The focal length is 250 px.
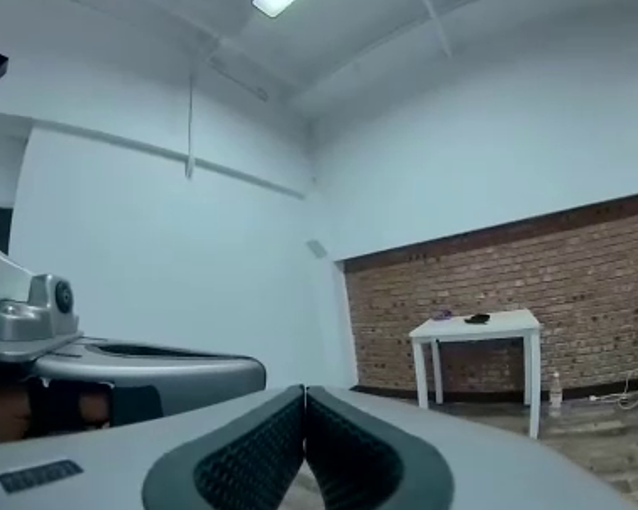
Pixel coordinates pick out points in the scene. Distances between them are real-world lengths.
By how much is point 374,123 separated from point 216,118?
1500mm

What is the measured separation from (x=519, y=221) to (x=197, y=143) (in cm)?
255.2

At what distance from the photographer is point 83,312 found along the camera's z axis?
968mm

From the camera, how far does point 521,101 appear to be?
5.162 ft

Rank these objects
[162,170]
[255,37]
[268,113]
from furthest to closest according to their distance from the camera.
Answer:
[268,113]
[255,37]
[162,170]

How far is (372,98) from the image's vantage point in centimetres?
237.5

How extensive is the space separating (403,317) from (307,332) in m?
0.904

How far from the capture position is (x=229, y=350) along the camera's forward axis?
1620 millimetres

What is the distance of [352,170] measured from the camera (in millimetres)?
2496

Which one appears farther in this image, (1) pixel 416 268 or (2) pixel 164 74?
(1) pixel 416 268

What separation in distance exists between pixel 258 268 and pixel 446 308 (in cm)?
162.5

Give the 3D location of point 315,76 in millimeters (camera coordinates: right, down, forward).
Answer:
(-18, -1809, 2273)

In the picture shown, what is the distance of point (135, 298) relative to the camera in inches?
47.55

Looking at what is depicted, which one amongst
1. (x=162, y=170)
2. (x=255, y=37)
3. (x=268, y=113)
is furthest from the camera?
(x=268, y=113)

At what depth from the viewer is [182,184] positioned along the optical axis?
1572 mm

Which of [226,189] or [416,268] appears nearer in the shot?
[226,189]

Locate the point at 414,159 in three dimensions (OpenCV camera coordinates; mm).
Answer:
(858, -856, 2125)

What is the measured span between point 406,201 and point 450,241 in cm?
51.5

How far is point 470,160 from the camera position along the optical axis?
6.047 ft

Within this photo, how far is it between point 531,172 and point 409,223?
1.051 metres

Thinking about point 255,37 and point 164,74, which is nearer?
point 164,74

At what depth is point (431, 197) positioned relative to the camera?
2030 millimetres

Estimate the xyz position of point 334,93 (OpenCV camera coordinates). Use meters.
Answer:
(0.175, -1.733, 2.464)
